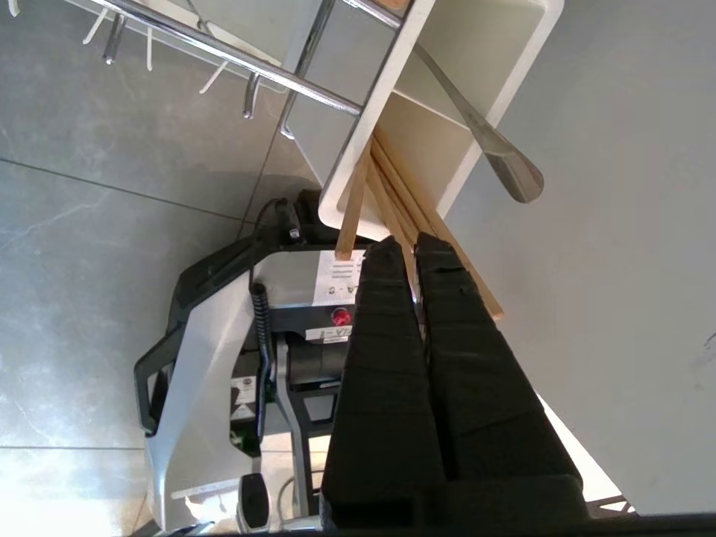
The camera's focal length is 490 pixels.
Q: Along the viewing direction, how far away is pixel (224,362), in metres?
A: I'd say 0.742 metres.
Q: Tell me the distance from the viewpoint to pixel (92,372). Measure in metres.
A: Approximately 0.974 metres.
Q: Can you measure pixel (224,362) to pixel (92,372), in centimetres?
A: It comes to 40.6 centimetres.
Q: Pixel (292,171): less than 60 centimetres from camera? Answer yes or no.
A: no
